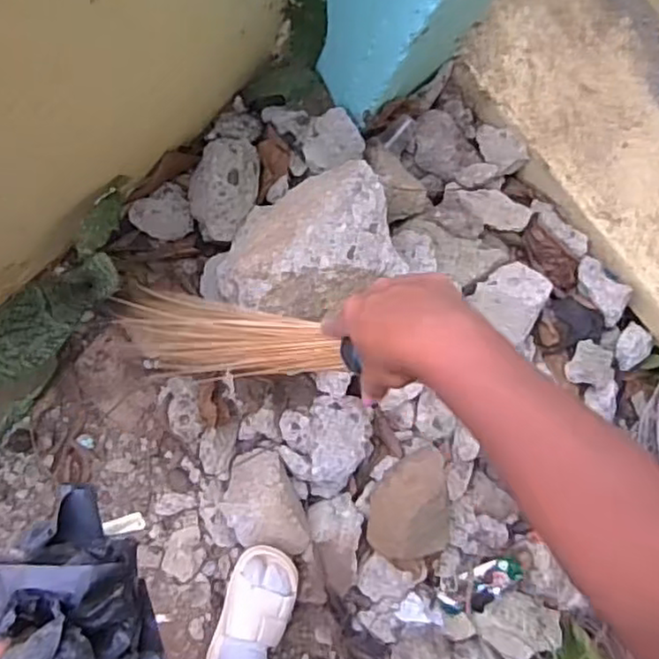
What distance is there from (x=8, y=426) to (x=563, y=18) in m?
1.173

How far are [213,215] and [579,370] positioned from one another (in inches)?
27.14

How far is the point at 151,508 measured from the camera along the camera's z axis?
105.0 centimetres

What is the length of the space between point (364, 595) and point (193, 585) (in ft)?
0.944

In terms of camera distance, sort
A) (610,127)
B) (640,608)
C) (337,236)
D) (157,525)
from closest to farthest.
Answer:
(640,608) → (337,236) → (157,525) → (610,127)

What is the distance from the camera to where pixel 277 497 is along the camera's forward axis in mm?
1017

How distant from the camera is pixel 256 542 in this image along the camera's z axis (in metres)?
1.067

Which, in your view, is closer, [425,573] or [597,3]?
[425,573]

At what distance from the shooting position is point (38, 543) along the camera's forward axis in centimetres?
40.9

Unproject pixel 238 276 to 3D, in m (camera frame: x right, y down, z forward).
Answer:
(-0.129, -0.074, 0.923)

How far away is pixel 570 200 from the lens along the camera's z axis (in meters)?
1.180

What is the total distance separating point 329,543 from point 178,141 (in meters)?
0.716

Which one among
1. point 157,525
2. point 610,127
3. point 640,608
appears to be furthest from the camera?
point 610,127

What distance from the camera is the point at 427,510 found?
1.054 metres

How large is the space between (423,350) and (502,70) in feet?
3.112

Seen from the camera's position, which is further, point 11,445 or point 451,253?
point 451,253

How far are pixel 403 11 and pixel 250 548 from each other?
0.804 meters

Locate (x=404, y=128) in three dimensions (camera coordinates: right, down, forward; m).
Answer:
(0.126, -0.349, 1.173)

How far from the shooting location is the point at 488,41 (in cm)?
118.7

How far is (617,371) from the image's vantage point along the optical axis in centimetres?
128.6

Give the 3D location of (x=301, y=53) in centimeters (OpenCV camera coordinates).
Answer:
(-4.8, -45.3, 108.7)

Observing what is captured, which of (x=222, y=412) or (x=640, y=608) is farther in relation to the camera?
(x=222, y=412)

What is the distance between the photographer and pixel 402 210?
1131 millimetres
